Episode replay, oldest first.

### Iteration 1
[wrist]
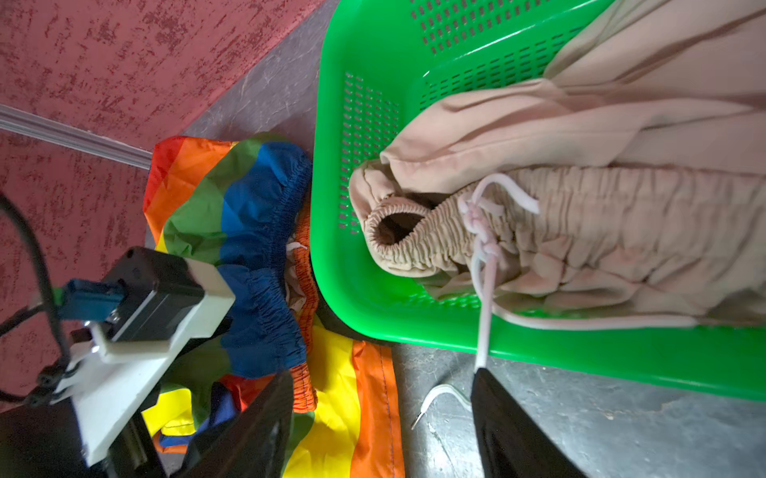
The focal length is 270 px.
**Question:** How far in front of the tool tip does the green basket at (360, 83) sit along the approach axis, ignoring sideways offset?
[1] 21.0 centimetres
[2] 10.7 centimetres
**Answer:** [1] 21.0 centimetres


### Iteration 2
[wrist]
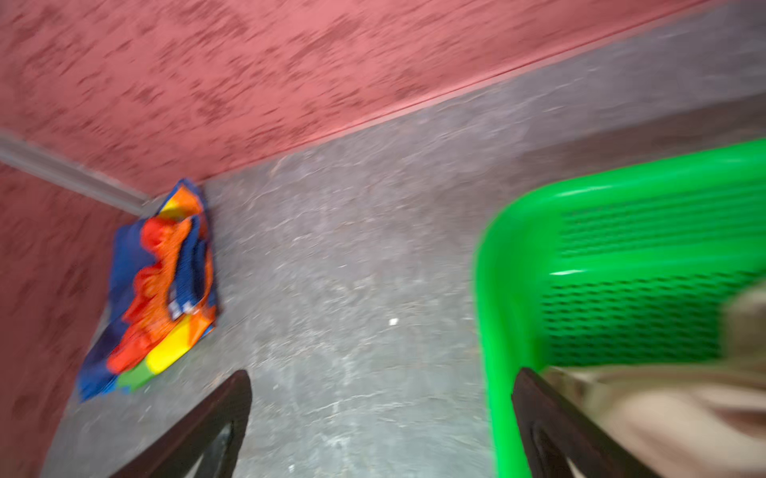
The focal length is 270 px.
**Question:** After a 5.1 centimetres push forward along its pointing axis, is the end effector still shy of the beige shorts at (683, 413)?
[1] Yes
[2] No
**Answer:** [2] No


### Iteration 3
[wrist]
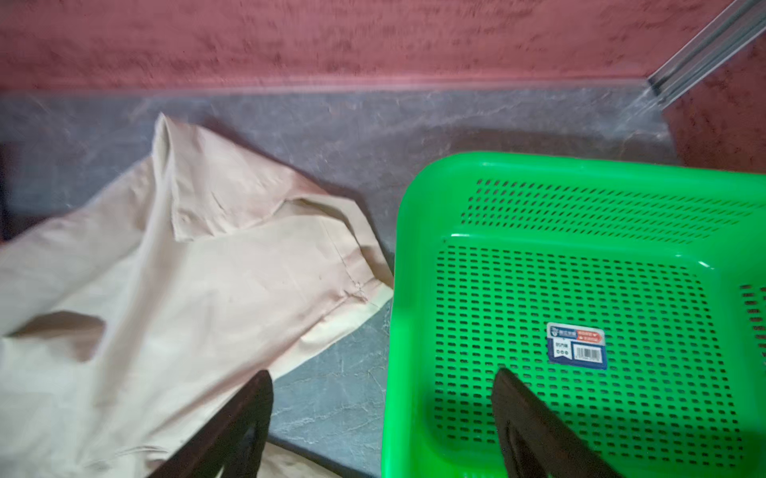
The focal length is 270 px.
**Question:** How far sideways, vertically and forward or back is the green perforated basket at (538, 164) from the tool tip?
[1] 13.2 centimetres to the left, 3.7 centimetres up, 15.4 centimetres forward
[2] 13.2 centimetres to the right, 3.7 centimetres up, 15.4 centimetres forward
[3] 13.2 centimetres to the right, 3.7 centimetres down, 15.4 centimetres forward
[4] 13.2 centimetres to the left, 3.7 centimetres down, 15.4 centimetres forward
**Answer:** [2] 13.2 centimetres to the right, 3.7 centimetres up, 15.4 centimetres forward


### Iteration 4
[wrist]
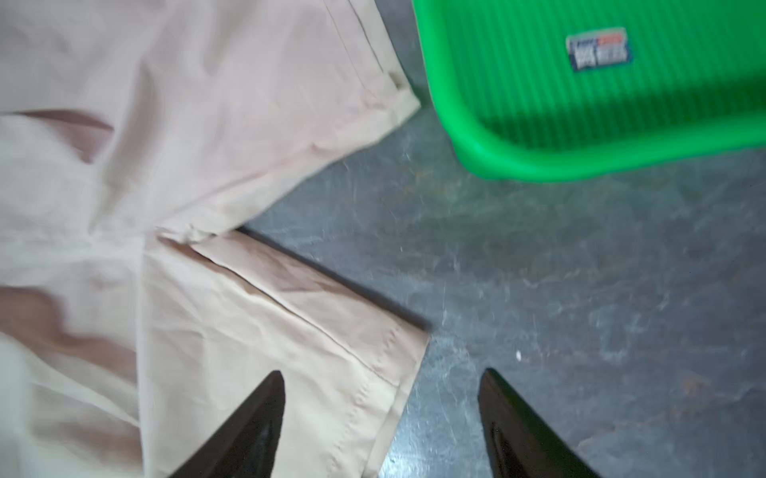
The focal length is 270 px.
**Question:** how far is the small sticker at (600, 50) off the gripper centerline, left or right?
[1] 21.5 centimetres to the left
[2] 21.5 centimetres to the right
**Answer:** [2] 21.5 centimetres to the right

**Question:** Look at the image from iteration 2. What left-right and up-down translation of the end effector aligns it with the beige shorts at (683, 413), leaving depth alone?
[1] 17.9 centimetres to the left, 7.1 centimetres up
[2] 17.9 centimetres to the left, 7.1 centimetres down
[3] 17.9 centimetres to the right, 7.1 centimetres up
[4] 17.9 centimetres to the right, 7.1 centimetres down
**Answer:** [4] 17.9 centimetres to the right, 7.1 centimetres down

